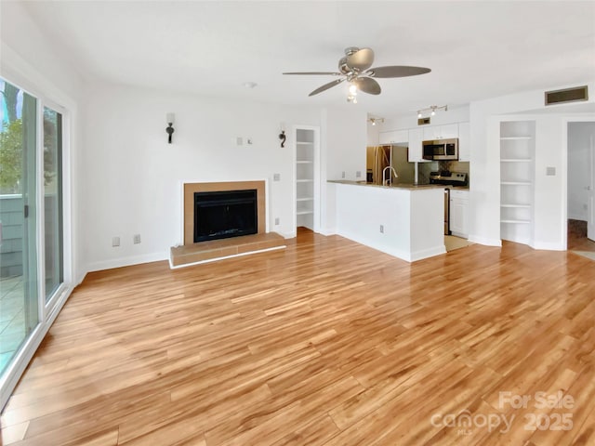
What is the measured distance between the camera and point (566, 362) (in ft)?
6.62

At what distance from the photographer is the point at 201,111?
4.57 m

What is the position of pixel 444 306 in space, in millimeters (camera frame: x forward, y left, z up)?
(2881, -1450, -819)

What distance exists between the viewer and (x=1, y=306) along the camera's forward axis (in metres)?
2.02

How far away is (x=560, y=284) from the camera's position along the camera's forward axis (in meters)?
3.35

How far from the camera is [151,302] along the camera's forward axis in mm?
3070

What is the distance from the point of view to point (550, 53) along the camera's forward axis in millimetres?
2955

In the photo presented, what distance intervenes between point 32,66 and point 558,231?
268 inches

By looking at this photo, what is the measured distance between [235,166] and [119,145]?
1.68 meters

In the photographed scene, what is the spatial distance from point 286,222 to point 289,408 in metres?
4.04

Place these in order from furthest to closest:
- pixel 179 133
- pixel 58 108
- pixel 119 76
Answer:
1. pixel 179 133
2. pixel 119 76
3. pixel 58 108

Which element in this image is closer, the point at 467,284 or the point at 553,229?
the point at 467,284

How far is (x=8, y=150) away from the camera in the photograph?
2.06m

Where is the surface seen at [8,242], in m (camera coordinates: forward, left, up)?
(2.09, 2.06, -0.14)

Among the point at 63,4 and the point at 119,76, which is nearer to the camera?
the point at 63,4

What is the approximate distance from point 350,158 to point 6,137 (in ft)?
16.7

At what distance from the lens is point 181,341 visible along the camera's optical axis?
2.36 meters

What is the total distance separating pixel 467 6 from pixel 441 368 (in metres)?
2.55

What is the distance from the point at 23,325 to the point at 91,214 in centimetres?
204

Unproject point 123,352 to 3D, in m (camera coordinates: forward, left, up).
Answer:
(2.22, 1.32, -0.98)

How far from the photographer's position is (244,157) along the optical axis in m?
5.00

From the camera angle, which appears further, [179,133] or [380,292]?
[179,133]

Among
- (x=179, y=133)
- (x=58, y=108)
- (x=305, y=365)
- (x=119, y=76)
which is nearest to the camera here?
(x=305, y=365)
